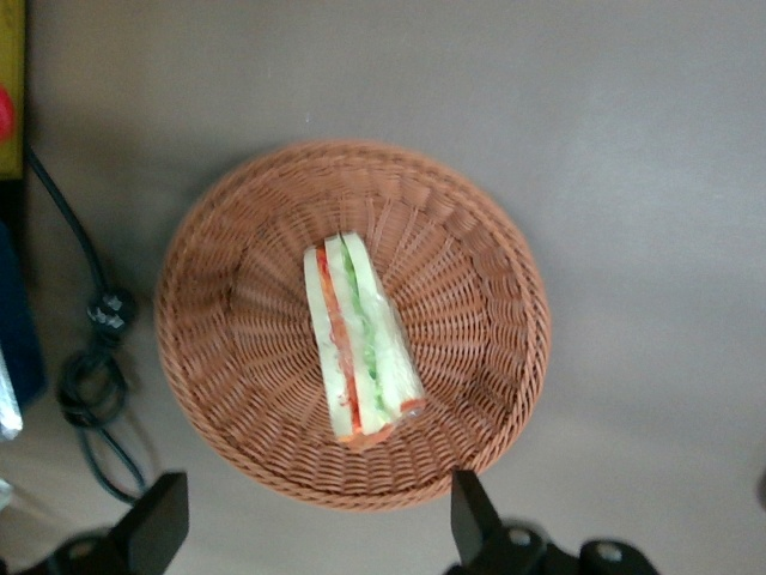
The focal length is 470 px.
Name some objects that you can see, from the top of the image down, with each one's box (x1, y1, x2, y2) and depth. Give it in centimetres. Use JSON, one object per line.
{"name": "brown wicker basket", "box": [157, 141, 549, 510], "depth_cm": 38.2}
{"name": "black power cord", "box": [24, 145, 146, 503], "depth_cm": 41.0}
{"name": "dark blue object", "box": [0, 223, 47, 410], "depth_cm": 36.0}
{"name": "wrapped sandwich", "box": [304, 234, 425, 450], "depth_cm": 28.8}

